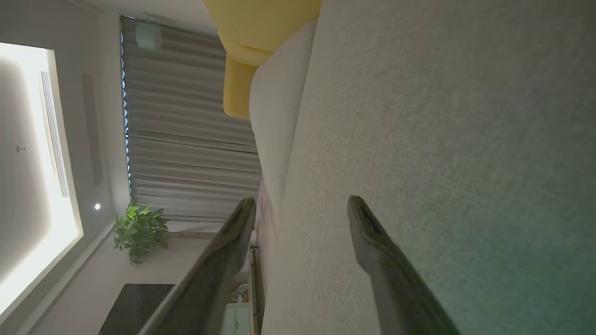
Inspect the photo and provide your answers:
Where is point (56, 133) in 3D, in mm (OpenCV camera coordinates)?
(-2581, -559, 2335)

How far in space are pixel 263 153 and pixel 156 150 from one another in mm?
3301

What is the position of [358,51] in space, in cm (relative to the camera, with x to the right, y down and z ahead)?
(5.2, -11.7, 19.8)

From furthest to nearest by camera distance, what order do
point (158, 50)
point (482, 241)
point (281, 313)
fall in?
point (158, 50), point (281, 313), point (482, 241)

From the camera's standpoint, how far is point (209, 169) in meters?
3.718

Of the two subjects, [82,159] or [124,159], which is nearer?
[82,159]

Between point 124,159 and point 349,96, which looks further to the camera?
point 124,159

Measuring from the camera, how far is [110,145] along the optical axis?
10.633 ft

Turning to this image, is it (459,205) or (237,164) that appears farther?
(237,164)

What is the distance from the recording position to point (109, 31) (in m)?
2.757

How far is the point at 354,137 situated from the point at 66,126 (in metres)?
3.571

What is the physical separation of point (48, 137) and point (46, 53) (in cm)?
84.0

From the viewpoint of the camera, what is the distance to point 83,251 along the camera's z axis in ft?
9.545

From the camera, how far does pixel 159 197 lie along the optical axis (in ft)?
12.274

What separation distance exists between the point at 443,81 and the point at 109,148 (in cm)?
424.1

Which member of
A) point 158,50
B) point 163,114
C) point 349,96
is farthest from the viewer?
point 163,114

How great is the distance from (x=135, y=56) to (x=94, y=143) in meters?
1.290

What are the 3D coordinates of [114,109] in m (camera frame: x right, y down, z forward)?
(-2.539, -1.063, 3.090)

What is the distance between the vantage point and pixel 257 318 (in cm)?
259.5

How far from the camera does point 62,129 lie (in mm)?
2365

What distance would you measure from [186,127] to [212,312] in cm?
383.9

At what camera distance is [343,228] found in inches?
7.50

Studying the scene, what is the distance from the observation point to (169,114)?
3296 mm
